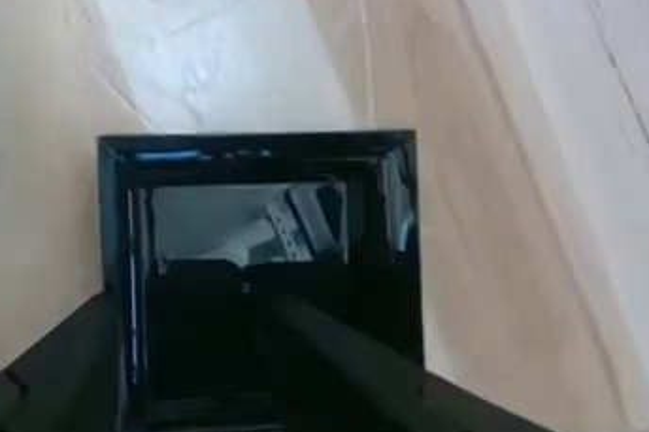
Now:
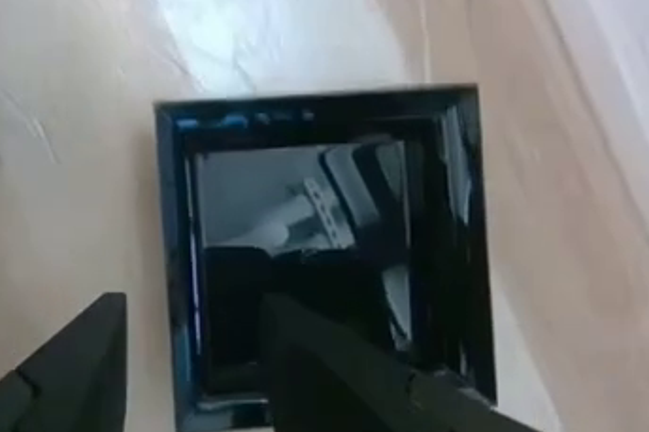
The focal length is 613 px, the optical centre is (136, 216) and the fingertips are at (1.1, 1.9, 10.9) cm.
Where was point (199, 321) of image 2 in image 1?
[135, 356]
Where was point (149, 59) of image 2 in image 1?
[96, 89]
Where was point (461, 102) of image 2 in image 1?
[400, 146]
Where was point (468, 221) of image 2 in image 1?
[404, 256]
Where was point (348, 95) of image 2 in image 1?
[292, 134]
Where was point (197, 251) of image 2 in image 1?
[137, 285]
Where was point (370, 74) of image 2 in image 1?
[314, 115]
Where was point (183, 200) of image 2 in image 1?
[125, 234]
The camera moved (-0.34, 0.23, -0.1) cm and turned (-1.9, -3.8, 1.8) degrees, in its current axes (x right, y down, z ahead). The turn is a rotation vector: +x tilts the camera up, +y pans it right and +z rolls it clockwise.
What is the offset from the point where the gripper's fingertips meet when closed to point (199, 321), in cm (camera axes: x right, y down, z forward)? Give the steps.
Same point in image 1: (135, 356)
Lens distortion: small
Corrected for the turn = (135, 356) rotated by (1.9, 3.8, -1.8) degrees = (180, 334)
Shift in x = 180 - 199 = -19 px
Pixels from centre = 180 - 136 = 44 px
Depth = (focal length × move right - pixels from centre × move ahead) / shift = (613 × (-0.34) - 44 × (-0.1)) / (-19) = (-208.42 - (-4.4)) / (-19) = -204.02 / (-19) = 10.7 cm
Right of the camera = (x - centre x) × depth / focal length = (199 - 136) × 10.7 / 613 = 1.1 cm
Down from the camera = (y - centre y) × depth / focal length = (321 - 216) × 10.7 / 613 = 1.8 cm
From the fingertips = (right, down, depth) - fingertips = (1.1, 1.8, 10.7) - (1.1, 1.9, 10.9) = (0.0, -0.1, -0.2) cm
Between the fingers? yes
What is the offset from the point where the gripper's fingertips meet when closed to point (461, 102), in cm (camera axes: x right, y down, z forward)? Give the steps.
Same point in image 1: (400, 146)
Lens distortion: small, but the parallax is too slight for a reliable depth
Depth ≈ 11.5 cm
Right of the camera = (x - centre x) × depth / focal length = (461 - 136) × 11.5 / 613 = 6.1 cm
Down from the camera = (y - centre y) × depth / focal length = (102 - 216) × 11.5 / 613 = -2.1 cm
From the fingertips = (right, down, depth) - fingertips = (6.1, -2.1, 11.5) - (1.1, 1.9, 10.9) = (5.0, -4.0, 0.6) cm
Between the fingers? no
